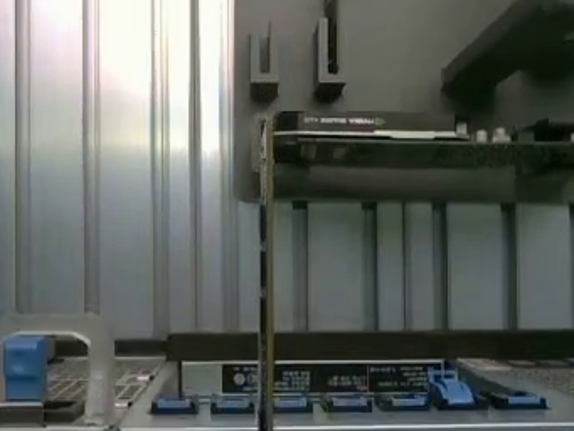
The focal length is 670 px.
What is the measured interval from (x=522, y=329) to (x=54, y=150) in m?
0.279

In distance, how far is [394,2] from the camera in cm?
38.5

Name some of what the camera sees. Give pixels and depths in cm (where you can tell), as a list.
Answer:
- ram (270,287)
- table (69,187): 37.0 cm
- tray (408,19): 38.5 cm
- case (372,421): 21.2 cm
- card (458,138): 30.7 cm

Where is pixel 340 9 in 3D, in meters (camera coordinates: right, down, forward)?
(0.029, -0.115, 0.382)

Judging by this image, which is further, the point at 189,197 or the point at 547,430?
the point at 189,197

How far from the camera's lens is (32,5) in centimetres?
37.9

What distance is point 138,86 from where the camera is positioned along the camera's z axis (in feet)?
1.240

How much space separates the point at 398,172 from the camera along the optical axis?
0.380 m

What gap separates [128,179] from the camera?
1.222 feet

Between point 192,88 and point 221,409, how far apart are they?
8.38 inches

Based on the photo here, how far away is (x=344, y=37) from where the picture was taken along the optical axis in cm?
38.1

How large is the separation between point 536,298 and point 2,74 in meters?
0.329

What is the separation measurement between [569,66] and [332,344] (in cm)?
20.5

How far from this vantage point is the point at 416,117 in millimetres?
309

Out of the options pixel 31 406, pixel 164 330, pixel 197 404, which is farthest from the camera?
pixel 164 330

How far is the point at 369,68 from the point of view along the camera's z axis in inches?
14.97

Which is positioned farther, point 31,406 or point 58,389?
point 58,389

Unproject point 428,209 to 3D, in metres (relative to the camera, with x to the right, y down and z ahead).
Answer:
(0.079, -0.003, 0.384)
